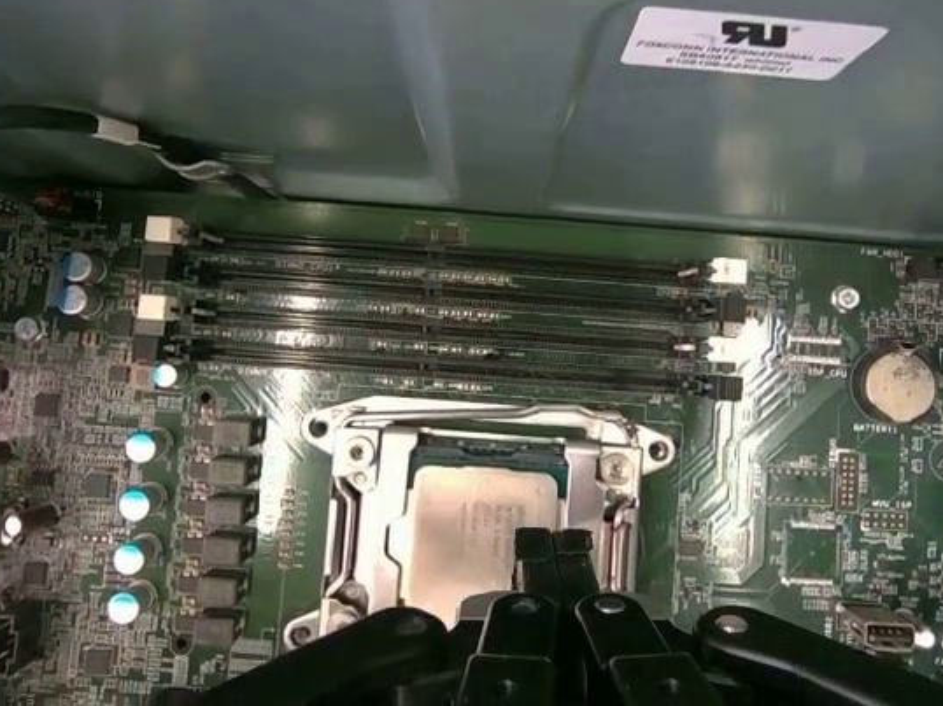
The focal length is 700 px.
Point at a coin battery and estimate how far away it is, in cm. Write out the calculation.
Location: (898, 381)
Endpoints: (852, 385), (935, 385)
Size in pixels = 935 - 852 = 83 px
True size ~ 2.3 cm
Depth = focal length * true size / size in pixels = 700 * 2.3 / 83 = 19.4 cm
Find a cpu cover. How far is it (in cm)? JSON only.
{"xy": [367, 493], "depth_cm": 18.5}
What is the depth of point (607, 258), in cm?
19.6
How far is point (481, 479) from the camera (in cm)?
18.4
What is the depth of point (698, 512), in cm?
19.3
